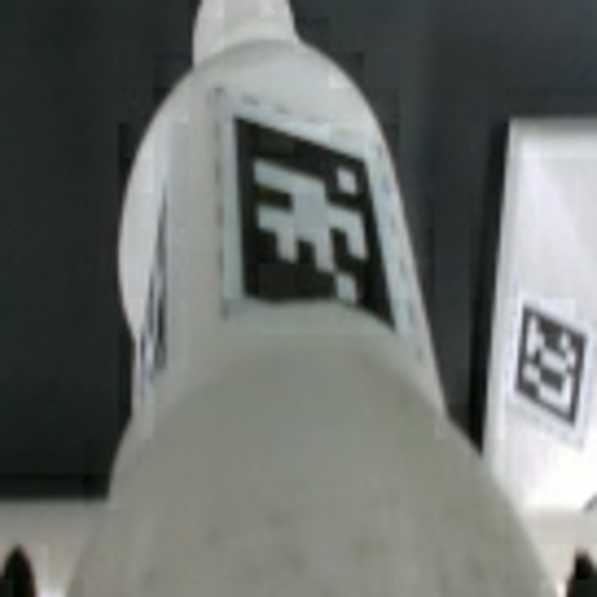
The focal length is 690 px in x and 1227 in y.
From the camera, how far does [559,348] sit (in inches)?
9.12

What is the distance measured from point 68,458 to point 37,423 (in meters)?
0.01

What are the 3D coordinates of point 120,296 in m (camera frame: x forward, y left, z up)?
(0.237, 0.062, 0.000)

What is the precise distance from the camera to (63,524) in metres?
0.25

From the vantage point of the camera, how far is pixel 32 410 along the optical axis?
0.25 m

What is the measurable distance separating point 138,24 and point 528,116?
0.13m

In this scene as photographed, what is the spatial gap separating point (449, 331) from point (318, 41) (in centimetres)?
7.8

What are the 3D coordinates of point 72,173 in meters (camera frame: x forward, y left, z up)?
(0.225, 0.075, 0.023)

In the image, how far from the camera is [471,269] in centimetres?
24.5

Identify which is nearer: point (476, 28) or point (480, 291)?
point (476, 28)

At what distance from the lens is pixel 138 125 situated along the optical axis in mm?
223

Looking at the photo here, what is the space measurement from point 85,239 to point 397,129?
0.11 meters

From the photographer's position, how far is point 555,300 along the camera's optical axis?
0.755 feet

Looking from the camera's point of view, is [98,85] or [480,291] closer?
[98,85]

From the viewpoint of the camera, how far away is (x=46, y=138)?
222 millimetres

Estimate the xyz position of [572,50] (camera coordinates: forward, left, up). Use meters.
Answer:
(0.228, -0.088, 0.045)

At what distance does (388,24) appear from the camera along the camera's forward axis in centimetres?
22.1

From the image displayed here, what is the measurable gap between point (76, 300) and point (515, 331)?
150 mm

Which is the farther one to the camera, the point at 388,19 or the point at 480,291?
the point at 480,291

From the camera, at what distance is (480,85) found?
0.749ft
